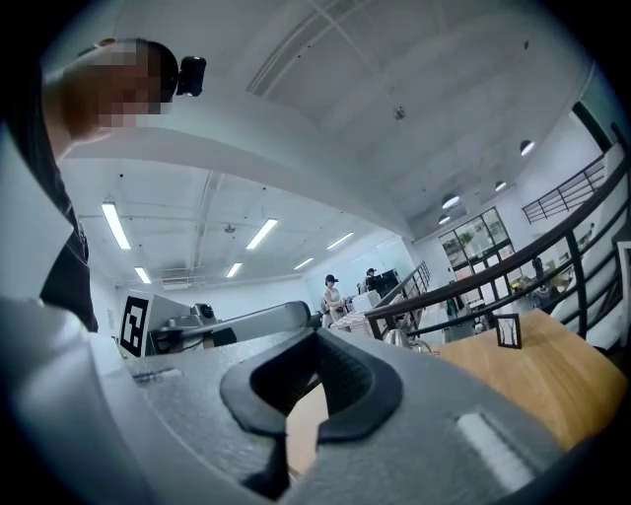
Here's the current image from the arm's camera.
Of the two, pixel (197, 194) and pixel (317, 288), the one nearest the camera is pixel (197, 194).
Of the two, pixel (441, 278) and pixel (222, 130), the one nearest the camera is pixel (222, 130).
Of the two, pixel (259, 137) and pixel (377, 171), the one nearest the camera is pixel (259, 137).
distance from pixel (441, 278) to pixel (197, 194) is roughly 9.19 meters
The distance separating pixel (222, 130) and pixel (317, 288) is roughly 6.33 meters.
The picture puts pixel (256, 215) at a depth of 3.51 meters.
